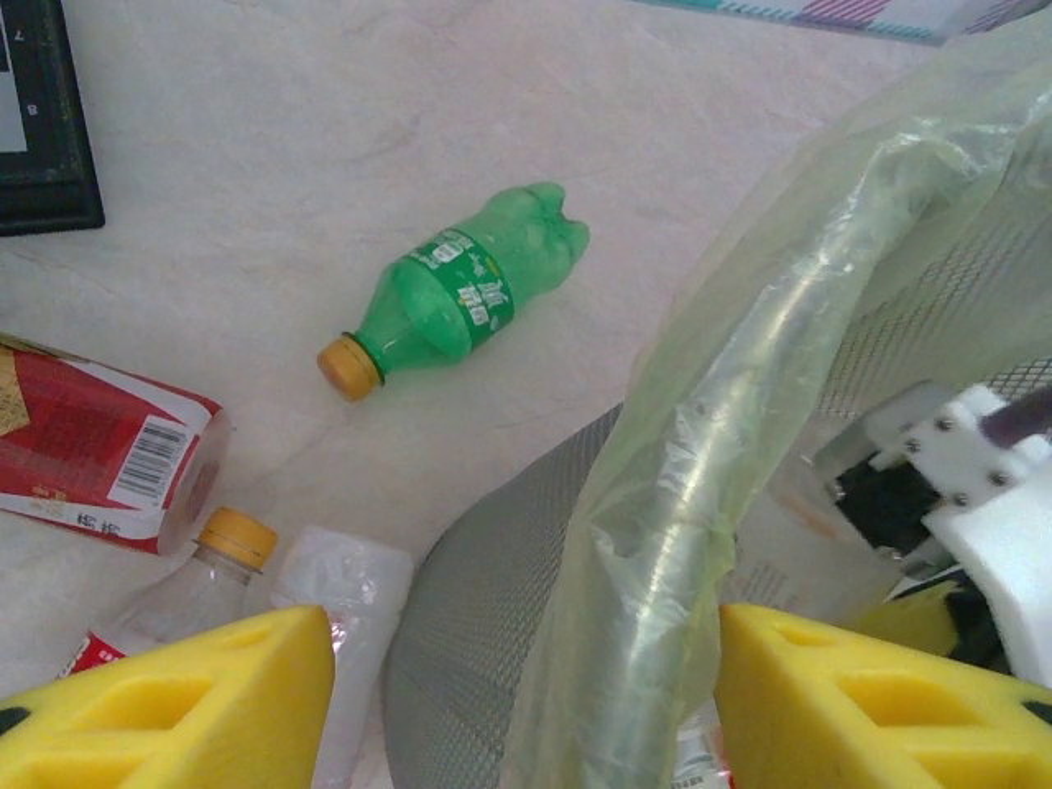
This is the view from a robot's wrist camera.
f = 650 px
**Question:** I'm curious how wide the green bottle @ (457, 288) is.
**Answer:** 5.6 centimetres

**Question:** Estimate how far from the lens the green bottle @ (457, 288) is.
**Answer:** 31.3 centimetres

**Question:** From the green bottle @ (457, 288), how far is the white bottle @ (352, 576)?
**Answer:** 14.9 centimetres

